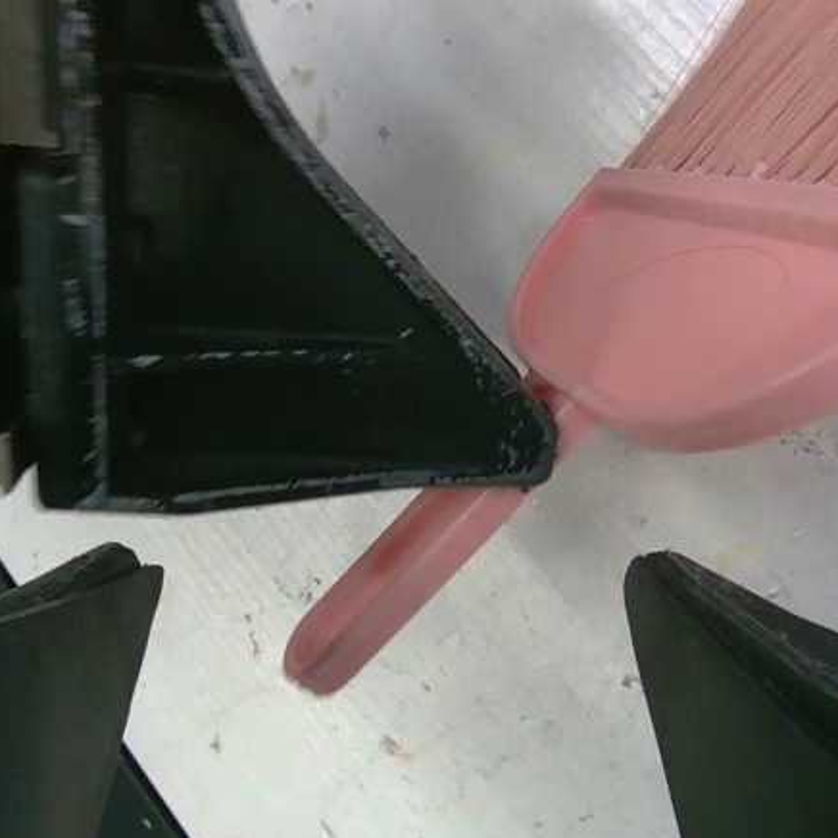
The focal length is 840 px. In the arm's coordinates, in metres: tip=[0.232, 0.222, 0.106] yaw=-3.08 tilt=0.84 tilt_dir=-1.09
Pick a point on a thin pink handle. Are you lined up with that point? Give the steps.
Thin pink handle: pixel (452, 519)
Where the gripper would land if lowered vertically: (419, 544)
Error right in the image ≈ 0.006 m
Error up in the image ≈ 0.006 m
Image right, in the arm's axes = (cos(yaw), sin(yaw)) = (cos(-3.08), sin(-3.08)) = (-0.998, -0.062)
Image up, in the arm's axes = (-sin(yaw), cos(yaw)) = (0.062, -0.998)
Move = error right × image right + error up × image up = 0.006 × (-0.998, -0.062) + 0.006 × (0.062, -0.998) = (-0.006, -0.006) m
New position = tip + move = (0.232, 0.222) + (-0.006, -0.006) = (0.226, 0.216) m
Length of the move = √((-0.006)² + (-0.006)²) = 0.008 m
Lined up (within 0.02 m)? 0.008 < 0.02, so yes
